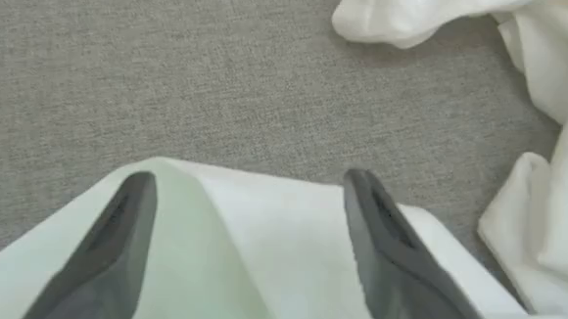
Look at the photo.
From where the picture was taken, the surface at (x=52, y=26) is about 170 mm away.
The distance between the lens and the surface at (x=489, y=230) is 157 mm.
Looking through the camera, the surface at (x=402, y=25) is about 179 mm away.
